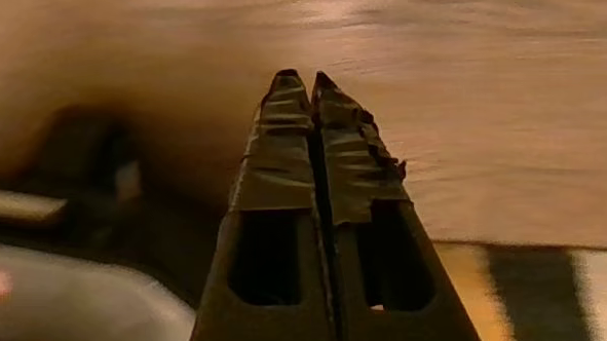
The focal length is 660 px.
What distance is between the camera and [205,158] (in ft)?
2.118

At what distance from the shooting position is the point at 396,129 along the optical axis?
2.016 feet

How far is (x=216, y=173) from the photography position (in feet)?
2.137

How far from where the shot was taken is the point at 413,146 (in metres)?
0.621
